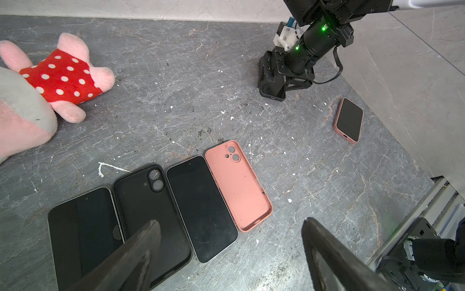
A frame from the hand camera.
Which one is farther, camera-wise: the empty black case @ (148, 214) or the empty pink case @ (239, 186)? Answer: The empty pink case.
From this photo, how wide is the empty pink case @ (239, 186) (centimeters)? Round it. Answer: 7 cm.
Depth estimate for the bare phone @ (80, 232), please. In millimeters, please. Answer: 216 mm.
